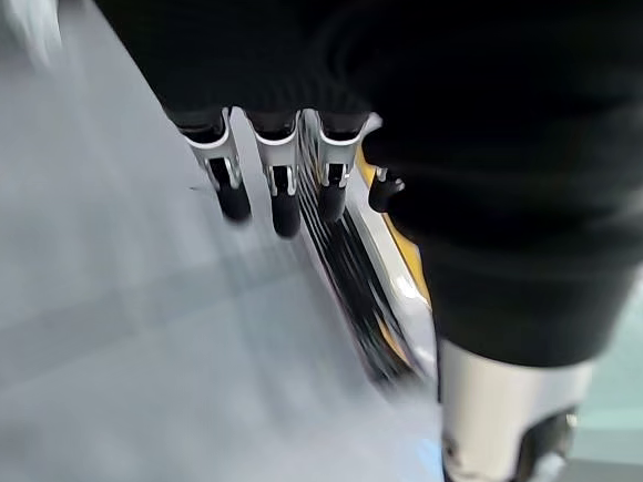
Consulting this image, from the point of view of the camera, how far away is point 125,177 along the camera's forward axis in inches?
19.07

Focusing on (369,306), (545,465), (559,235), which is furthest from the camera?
(369,306)

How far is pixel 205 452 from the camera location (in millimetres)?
366

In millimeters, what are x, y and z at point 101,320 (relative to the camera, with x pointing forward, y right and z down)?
(404, -263, 96)

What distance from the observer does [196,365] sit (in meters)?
0.40

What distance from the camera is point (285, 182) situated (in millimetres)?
158

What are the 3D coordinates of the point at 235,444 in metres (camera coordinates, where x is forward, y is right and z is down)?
(0.375, -0.097, 0.231)

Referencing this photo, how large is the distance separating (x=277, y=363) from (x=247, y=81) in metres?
0.40

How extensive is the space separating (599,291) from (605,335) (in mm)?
14

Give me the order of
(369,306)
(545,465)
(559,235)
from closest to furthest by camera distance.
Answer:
1. (559,235)
2. (545,465)
3. (369,306)

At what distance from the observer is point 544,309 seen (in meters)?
0.07

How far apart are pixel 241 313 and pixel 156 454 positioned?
17.7 centimetres

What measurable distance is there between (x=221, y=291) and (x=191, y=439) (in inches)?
6.81

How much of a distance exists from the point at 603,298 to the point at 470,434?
0.05m

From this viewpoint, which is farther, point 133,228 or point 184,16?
point 133,228

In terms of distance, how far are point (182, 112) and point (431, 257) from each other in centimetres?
7.8

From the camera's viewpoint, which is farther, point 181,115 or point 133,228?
point 133,228

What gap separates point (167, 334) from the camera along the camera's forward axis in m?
0.41

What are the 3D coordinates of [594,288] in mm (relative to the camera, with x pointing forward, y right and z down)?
(63, 50, 9)

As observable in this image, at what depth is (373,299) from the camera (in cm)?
36.1

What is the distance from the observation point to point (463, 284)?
72 mm

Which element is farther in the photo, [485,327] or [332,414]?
[332,414]

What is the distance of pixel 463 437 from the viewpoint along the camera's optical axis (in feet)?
0.31
